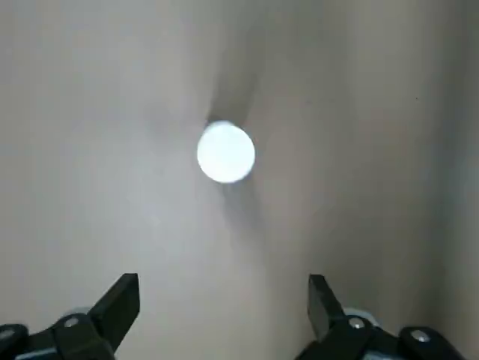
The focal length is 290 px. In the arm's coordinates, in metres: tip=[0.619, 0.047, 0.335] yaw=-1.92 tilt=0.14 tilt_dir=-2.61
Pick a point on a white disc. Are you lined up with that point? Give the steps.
White disc: at (225, 152)
Where the gripper would land: (217, 171)
Error right in the picture ≈ 0.007 m
Error up in the picture ≈ 0.050 m
Picture right, in the arm's axes = (cos(yaw), sin(yaw)) = (cos(-1.92), sin(-1.92)) = (-0.342, -0.940)
Picture up, in the arm's axes = (-sin(yaw), cos(yaw)) = (0.940, -0.342)
Move = error right · picture right + error up · picture up = 0.007 · (-0.342, -0.940) + 0.050 · (0.940, -0.342) = (0.045, -0.024) m
Target = tip + move = (0.619, 0.047) + (0.045, -0.024) = (0.664, 0.023) m
Length of the move = √(0.045² + (-0.024)²) = 0.051 m
Lined up (within 0.02 m)? 0.051 ≥ 0.02, so no
